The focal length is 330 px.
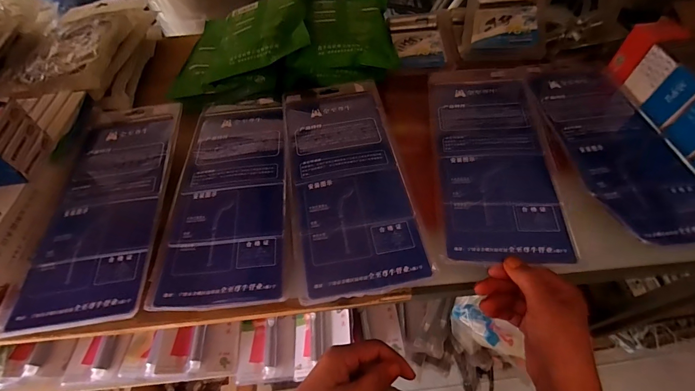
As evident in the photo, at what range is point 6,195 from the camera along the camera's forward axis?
1.253ft

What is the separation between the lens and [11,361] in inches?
28.90

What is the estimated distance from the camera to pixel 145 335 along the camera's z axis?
0.78 metres

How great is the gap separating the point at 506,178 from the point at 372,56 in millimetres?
283

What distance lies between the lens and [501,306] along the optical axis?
13.18 inches

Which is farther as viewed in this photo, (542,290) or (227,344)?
(227,344)

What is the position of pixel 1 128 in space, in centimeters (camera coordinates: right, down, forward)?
(-38.9, -7.5, 36.6)

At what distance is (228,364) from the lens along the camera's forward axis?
0.76 meters

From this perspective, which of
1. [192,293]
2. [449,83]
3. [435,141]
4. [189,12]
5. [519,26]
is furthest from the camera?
[189,12]

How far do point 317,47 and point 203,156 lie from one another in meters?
0.25

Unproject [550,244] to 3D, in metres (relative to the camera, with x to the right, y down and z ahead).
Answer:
(0.215, 0.052, 0.345)

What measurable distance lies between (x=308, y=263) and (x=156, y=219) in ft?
0.65

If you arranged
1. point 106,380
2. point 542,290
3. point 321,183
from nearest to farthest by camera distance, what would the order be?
point 542,290, point 321,183, point 106,380

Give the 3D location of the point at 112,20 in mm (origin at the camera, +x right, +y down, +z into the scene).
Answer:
(-431, -320, 597)

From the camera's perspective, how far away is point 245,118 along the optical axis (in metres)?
0.49

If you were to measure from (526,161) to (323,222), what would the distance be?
0.26m

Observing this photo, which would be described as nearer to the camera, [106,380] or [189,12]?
[106,380]

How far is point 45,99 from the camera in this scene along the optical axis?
486 millimetres

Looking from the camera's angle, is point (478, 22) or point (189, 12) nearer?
point (478, 22)

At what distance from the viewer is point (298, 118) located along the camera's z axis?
46.6 cm

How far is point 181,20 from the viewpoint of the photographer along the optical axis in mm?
1717

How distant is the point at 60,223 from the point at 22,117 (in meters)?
0.13

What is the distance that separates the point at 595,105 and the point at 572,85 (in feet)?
0.15
